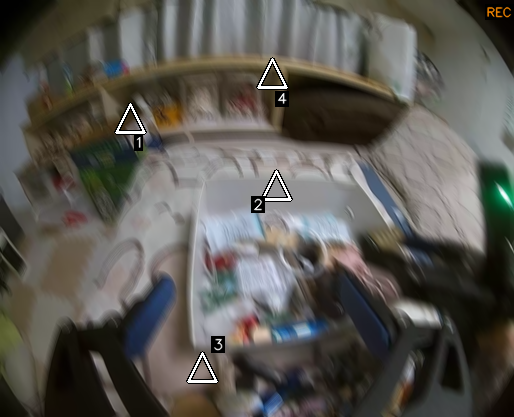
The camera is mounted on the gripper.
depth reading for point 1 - 55.0 centimetres.
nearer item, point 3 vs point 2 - Point 3.
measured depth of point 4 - 58.0 centimetres.
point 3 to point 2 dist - 32.2 centimetres.
